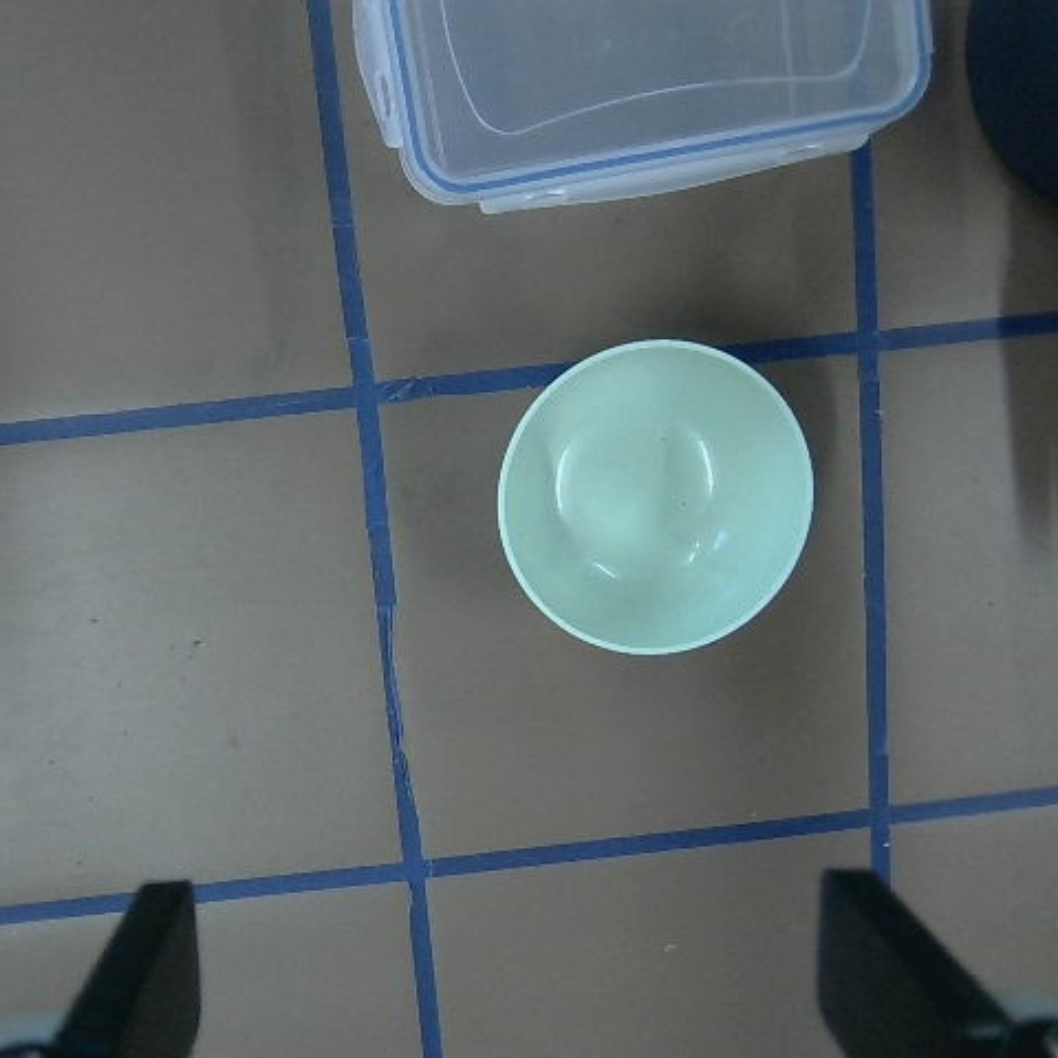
I'm wondering whether the green bowl at pixel (657, 468) is less wide than 0.3 m. Answer yes or no. Answer: yes
